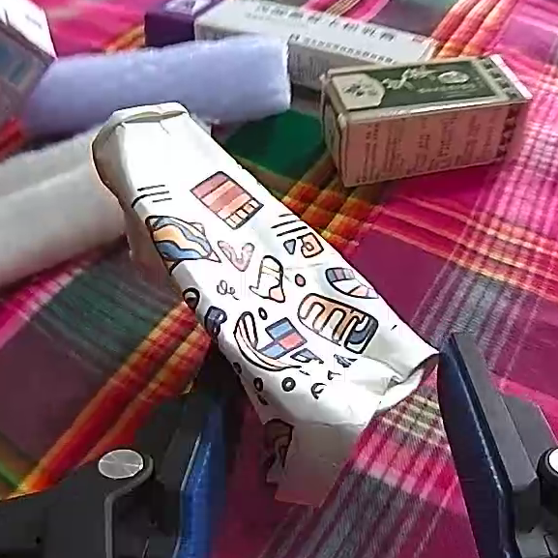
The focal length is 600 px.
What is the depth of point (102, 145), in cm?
12.0
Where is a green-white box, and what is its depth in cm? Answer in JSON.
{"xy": [419, 119], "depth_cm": 19.7}
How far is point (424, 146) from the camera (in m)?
0.207
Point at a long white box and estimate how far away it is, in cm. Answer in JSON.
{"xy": [312, 27], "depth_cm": 25.8}
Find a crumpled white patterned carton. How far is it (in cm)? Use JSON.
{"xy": [254, 279], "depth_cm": 10.5}
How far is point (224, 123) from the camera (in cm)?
23.8
